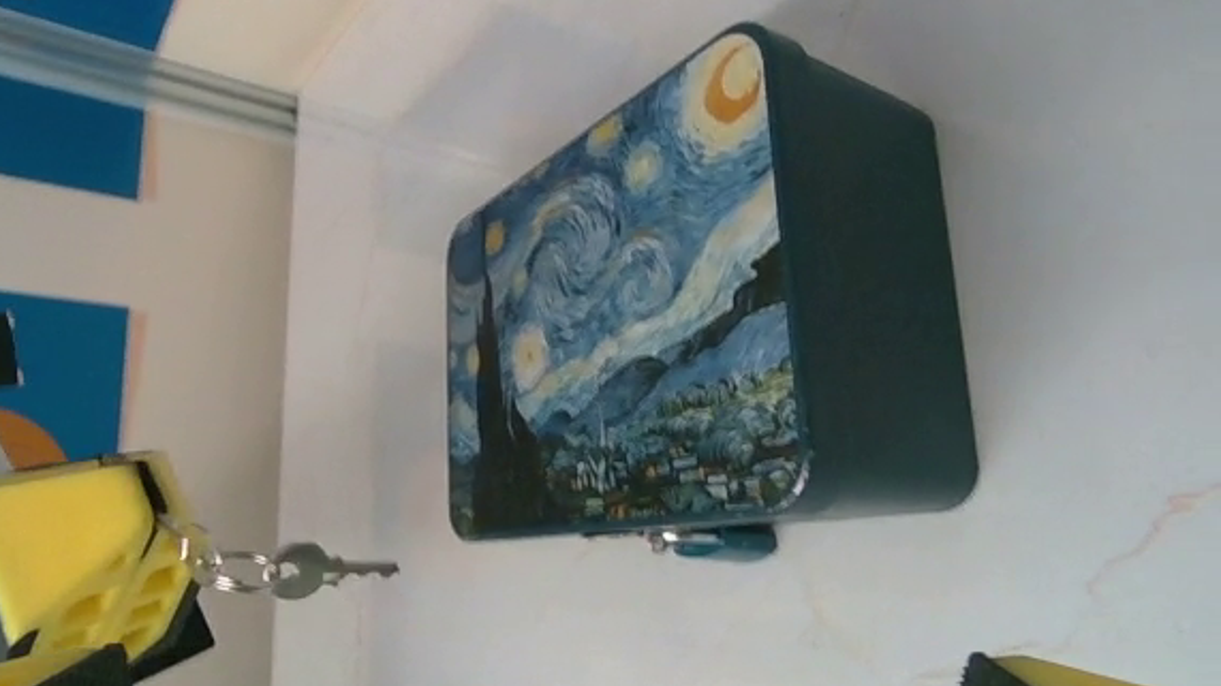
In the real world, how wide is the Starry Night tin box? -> 127 mm
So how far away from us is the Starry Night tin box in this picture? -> 218 mm
